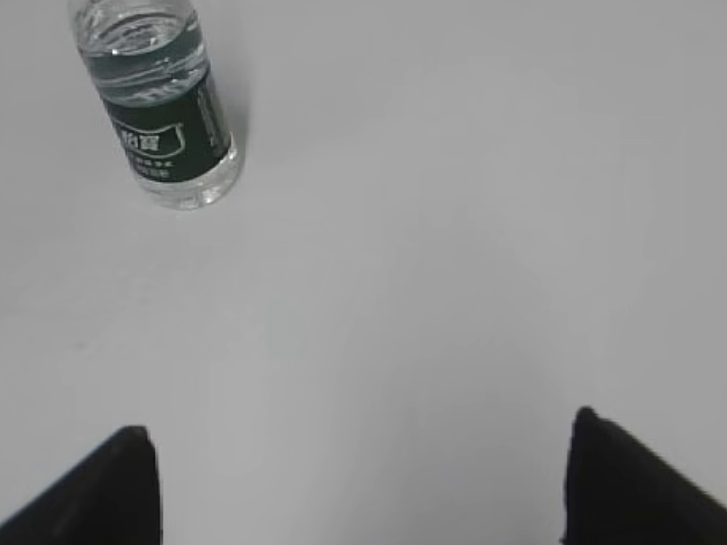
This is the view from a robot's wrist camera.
I need the offset from my fingertips to the bottle along my own left/right, up/down and forward/back axes. Answer in a sentence.
The TCP reaches the bottle after a tool-frame translation of 9.8 cm left, 4.2 cm up and 28.0 cm forward.

